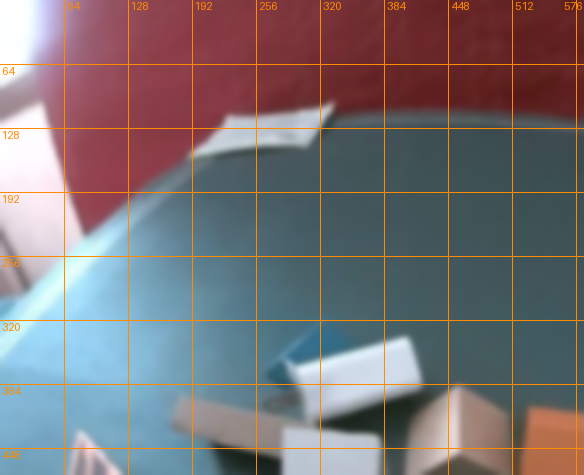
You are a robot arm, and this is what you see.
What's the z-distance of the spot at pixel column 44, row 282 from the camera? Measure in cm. That's 40.5 cm.
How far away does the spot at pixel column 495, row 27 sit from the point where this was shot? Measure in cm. Close to 49.0 cm.
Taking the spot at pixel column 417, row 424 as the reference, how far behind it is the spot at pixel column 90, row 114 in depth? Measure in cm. 65.1 cm behind.
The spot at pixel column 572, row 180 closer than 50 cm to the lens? yes
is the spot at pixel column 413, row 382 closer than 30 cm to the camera yes
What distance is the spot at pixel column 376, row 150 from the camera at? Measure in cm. I'd estimate 47.3 cm.
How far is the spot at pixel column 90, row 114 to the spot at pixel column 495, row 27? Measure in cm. Straight line: 68.0 cm.
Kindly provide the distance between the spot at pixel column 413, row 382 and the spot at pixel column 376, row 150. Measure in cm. Roughly 33.0 cm in a straight line.
